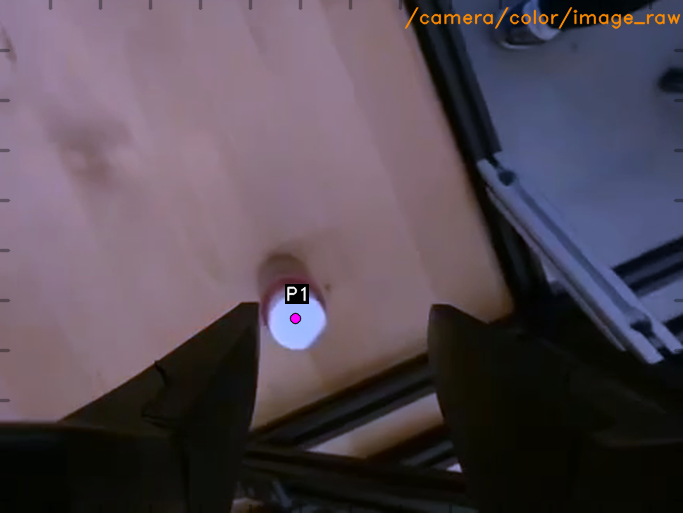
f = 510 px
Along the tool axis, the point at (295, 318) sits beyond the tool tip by 11.2 cm.
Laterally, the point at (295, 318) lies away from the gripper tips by 1.1 cm left.
